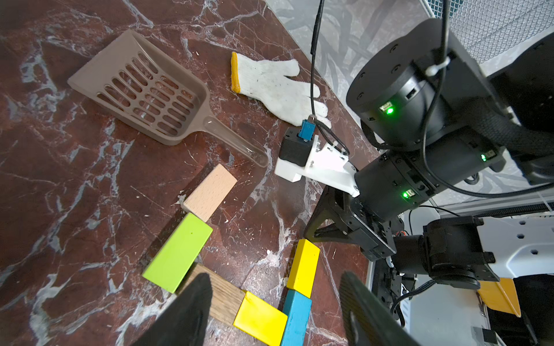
[request] Checking alignment with the green block at pixel <166, 270>: does the arm go left or right?
[reply] Left
[request] Checking alignment with the white glove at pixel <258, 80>: does the arm go left or right?
[reply] Left
[request] Checking alignment with the yellow spine block at pixel <258, 320>: does the arm go left or right?
[reply] Left
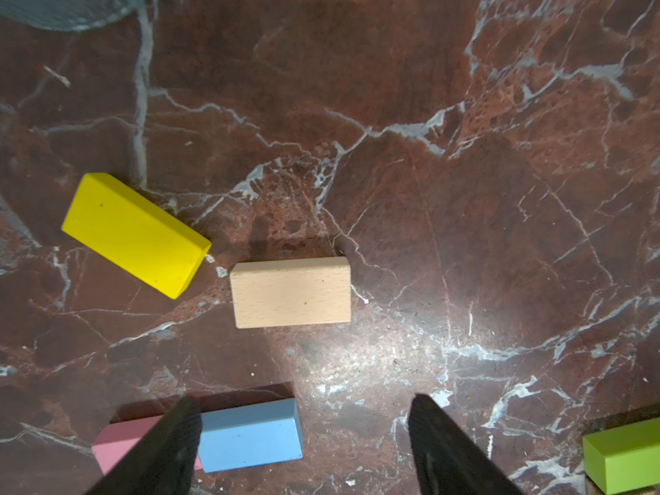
[request] Checking alignment with the lime green block at pixel <632, 457>: does the arm go left or right?
[reply] Right
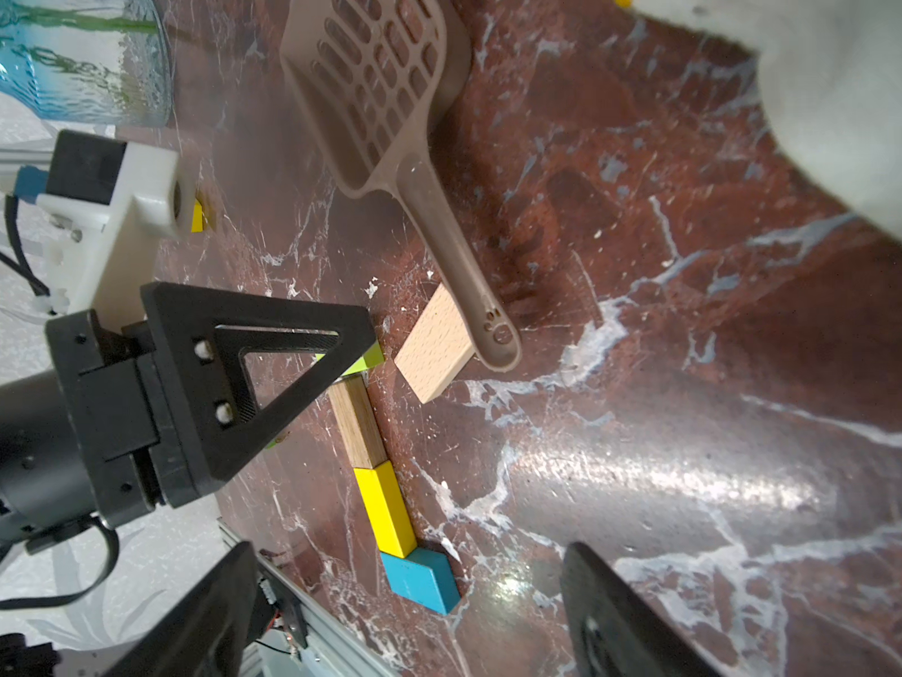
[request] Checking alignment with the end yellow block at pixel <380, 487>: does the arm go left or right?
[reply] Left
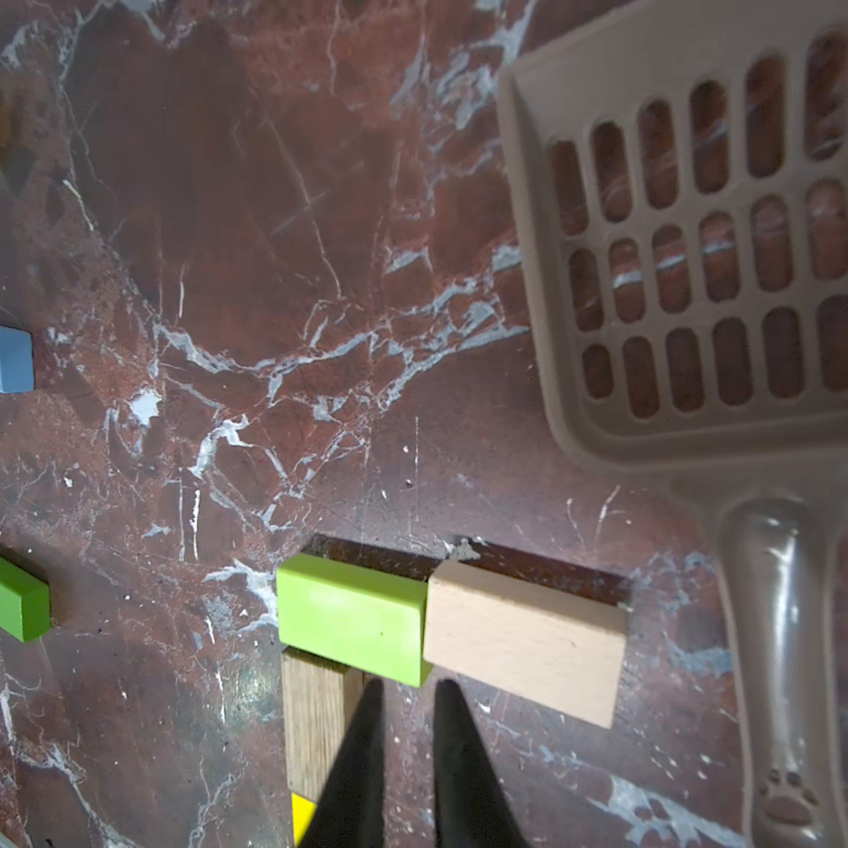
[request] Checking alignment with the brown slotted scoop: does the arm go left or right?
[reply] Right
